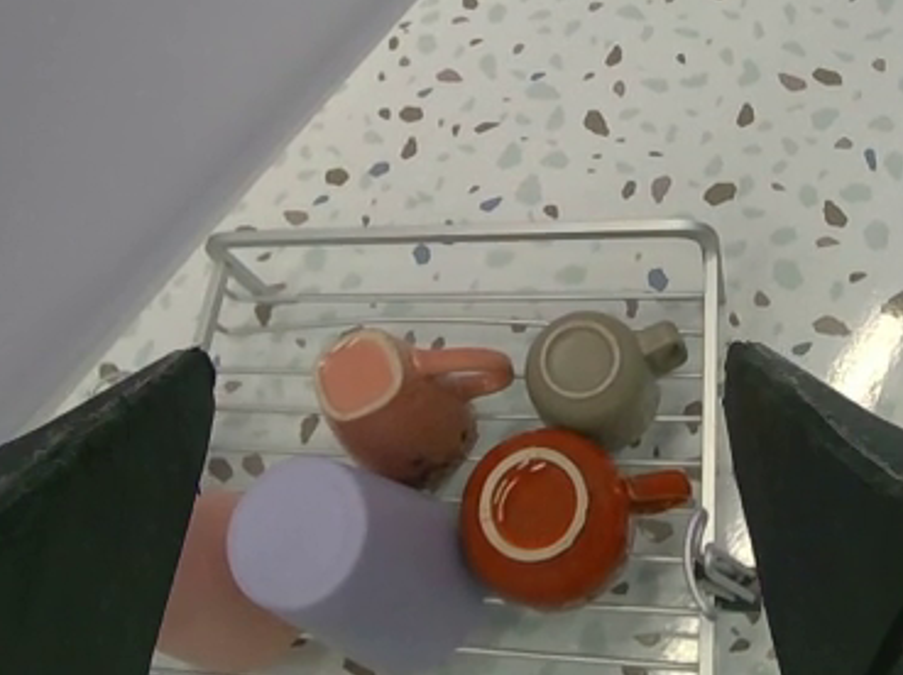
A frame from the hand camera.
Query: To reach the orange-red cup @ (546,517), which way would the pink tumbler @ (199,605) need to slide across the image, right or left?
Result: Right.
Query: What should the robot do to move the salmon cup @ (380,387) to where the lavender tumbler @ (341,558) is? Give the distances along the camera's left/right, up/down and forward/back. (in meters)
Result: Left by 0.00 m, down by 0.05 m, back by 0.08 m.
Query: In which horizontal direction must the beige cup @ (595,372) be translated to be centred in the frame?
Result: Left.
Query: Hey, quick question: would the orange-red cup @ (546,517) be too wide for the gripper if the fingers open to 0.2 m?
Result: Nope.
Query: Is the beige cup @ (595,372) too wide to fit between gripper fingers opened all the way to 0.1 m?
Result: Nope.
Query: In the image, going from the pink tumbler @ (199,605) to the salmon cup @ (380,387), is the direction up or down?
Result: Up.
Query: The beige cup @ (595,372) remains still. In the picture, must the lavender tumbler @ (341,558) travel down or up to get to it?
Result: Up.
